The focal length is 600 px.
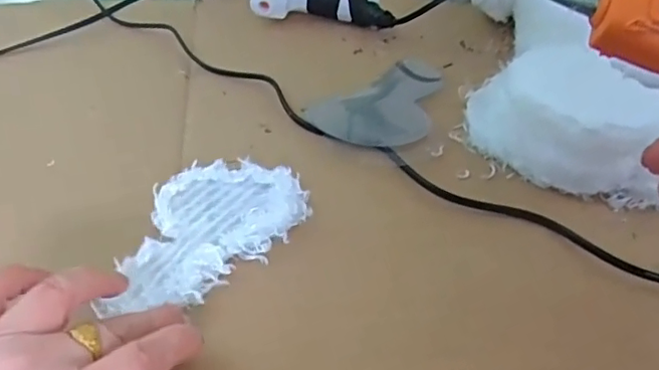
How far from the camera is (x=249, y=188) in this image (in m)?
0.369

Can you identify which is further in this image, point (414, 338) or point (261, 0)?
point (261, 0)

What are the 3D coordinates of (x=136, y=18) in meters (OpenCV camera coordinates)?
(-0.169, -0.145, 0.520)

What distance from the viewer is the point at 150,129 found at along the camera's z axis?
422mm

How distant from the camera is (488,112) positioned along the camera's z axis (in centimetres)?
41.0

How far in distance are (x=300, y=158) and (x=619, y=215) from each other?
20.3cm

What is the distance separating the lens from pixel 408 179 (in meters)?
0.382

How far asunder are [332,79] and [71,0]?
271 mm

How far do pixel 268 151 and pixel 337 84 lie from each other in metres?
0.088

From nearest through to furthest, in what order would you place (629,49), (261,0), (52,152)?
(629,49)
(52,152)
(261,0)

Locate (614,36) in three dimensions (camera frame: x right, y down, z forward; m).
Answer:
(0.124, -0.064, 0.259)

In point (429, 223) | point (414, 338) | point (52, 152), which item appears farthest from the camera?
point (52, 152)

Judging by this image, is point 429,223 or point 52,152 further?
point 52,152

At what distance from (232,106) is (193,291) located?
0.172 meters

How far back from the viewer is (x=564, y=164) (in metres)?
0.362

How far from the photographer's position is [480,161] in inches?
15.58

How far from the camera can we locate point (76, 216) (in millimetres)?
363

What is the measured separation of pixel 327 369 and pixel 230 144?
0.584 feet

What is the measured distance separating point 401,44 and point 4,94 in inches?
12.25

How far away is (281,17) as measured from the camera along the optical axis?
1.687 ft

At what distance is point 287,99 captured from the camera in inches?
17.34

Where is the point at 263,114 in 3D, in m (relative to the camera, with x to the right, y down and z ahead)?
(-0.047, -0.051, 0.429)

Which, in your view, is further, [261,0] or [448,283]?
[261,0]
